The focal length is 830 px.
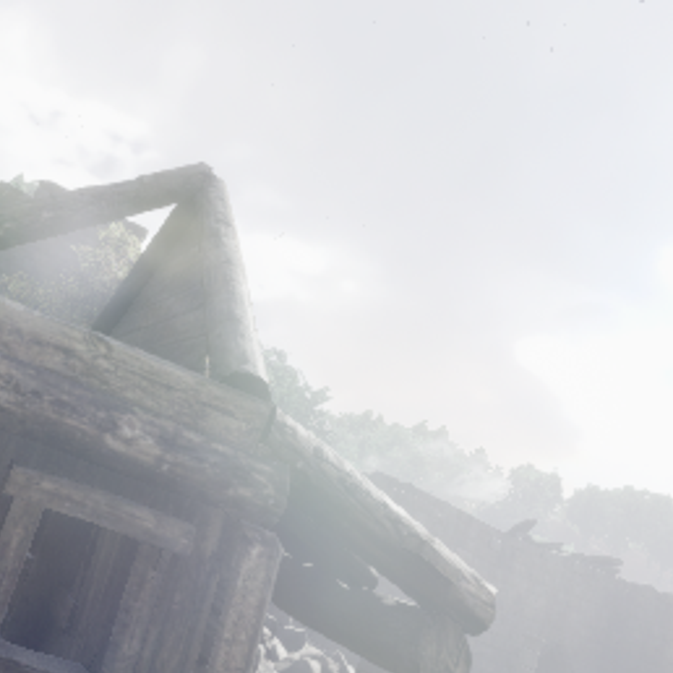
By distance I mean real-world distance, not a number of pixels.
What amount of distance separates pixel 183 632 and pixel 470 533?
24686mm

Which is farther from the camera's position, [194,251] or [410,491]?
[410,491]

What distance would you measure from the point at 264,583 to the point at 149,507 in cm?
97

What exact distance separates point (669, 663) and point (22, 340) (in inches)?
1182

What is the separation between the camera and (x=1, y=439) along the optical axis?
5.35 metres

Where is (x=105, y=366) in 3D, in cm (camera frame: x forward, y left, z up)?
(572, 165, -21)

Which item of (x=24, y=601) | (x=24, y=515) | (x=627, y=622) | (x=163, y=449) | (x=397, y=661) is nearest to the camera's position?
(x=24, y=515)

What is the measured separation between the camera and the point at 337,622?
793 centimetres

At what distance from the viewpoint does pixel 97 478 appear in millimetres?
5648

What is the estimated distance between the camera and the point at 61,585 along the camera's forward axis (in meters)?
9.02

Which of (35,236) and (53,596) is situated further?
(53,596)

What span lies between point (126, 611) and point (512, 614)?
26756 millimetres

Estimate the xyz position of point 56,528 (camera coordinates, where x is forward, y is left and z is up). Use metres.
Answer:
(9.24, 3.22, -2.17)

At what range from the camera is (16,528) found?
525 cm

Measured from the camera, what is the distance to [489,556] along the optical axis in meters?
29.8

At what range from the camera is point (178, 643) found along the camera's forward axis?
576cm

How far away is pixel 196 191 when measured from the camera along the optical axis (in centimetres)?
1040

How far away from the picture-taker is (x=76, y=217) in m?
8.84

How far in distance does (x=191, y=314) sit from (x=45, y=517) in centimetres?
430

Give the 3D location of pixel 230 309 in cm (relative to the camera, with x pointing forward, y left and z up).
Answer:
(709, 95, 24)

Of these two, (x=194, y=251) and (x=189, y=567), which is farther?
(x=194, y=251)

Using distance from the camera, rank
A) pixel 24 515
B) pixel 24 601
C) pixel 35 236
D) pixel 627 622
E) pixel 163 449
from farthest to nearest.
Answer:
pixel 627 622, pixel 24 601, pixel 35 236, pixel 163 449, pixel 24 515

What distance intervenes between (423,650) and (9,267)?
23.9 meters
